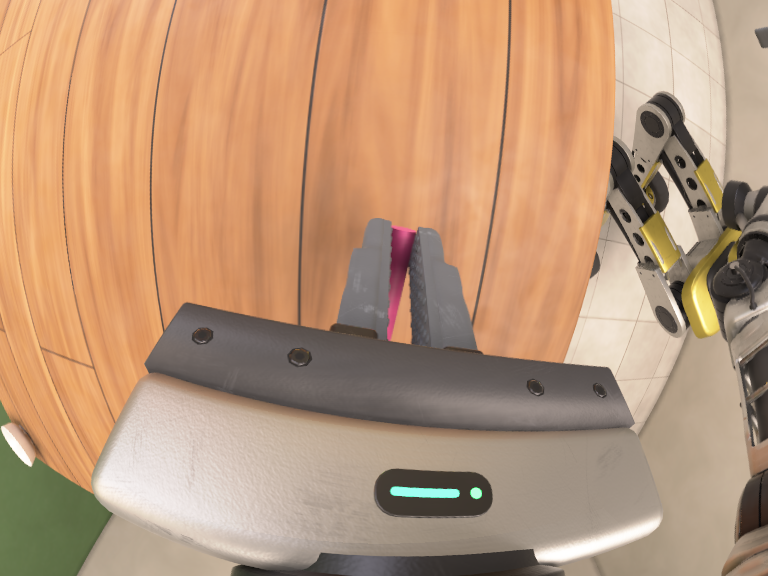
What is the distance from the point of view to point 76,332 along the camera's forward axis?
10.41 inches

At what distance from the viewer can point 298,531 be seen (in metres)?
0.034

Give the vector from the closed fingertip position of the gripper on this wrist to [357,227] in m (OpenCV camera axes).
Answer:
(-0.027, -0.022, 0.081)

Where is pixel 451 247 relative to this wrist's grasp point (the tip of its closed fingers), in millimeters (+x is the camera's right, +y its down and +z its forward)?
(42, -8, 86)

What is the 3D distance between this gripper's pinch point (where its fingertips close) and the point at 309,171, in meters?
0.110

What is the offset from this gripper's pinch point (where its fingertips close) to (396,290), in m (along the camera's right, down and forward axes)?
(-0.002, 0.023, 0.001)

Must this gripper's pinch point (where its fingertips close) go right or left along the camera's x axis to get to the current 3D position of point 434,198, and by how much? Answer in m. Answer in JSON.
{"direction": "right", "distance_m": 0.028}

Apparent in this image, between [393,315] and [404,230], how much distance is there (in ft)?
0.136

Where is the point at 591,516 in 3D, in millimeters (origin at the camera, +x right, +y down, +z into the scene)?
(37, 41, 40)

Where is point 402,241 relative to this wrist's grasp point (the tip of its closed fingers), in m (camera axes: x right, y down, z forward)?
(0.001, 0.001, -0.007)

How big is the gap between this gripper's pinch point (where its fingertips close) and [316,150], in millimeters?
113

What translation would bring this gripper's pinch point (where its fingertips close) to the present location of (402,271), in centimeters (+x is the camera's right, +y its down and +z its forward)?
(0.1, 1.4, -0.2)

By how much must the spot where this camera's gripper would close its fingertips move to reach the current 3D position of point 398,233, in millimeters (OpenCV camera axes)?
(-1, -2, -8)

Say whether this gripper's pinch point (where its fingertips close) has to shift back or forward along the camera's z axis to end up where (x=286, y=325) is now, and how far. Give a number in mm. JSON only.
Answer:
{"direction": "back", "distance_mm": 86}

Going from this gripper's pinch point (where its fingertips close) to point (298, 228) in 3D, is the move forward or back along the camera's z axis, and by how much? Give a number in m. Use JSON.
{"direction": "forward", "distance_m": 0.081}

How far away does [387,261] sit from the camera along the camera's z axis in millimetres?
117

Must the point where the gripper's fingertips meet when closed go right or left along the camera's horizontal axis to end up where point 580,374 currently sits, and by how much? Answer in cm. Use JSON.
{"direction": "right", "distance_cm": 4.2}

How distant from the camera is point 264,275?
9.58 inches
